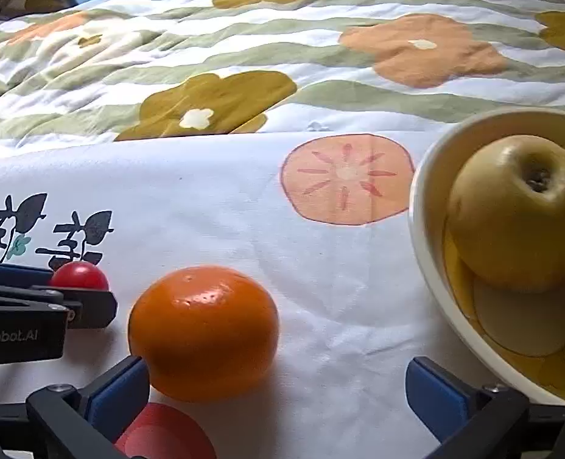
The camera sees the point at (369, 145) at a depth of 11.2 inches.
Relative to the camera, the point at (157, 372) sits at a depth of 6.4 inches.
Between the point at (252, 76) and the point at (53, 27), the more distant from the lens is the point at (53, 27).
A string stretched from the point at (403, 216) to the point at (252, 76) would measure 20.7 inches.
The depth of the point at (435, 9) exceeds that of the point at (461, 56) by 4.7 inches.
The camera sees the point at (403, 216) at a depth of 9.5 inches.
